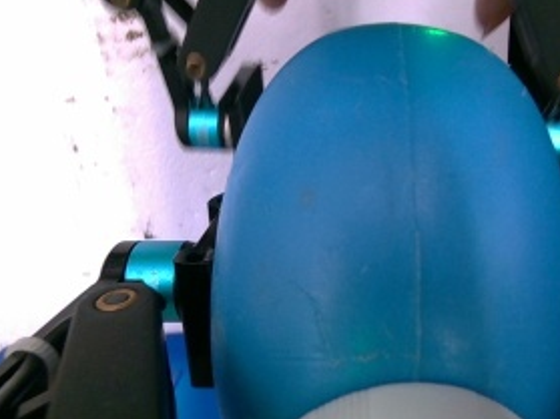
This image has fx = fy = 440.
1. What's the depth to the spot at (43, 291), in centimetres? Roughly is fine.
35 cm
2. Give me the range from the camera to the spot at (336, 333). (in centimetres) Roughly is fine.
6 cm
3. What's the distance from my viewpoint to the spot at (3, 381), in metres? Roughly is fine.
0.07 m
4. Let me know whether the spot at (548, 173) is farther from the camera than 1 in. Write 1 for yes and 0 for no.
1
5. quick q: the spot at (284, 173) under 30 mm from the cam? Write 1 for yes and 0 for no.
0
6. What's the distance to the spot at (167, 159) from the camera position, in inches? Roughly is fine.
12 in
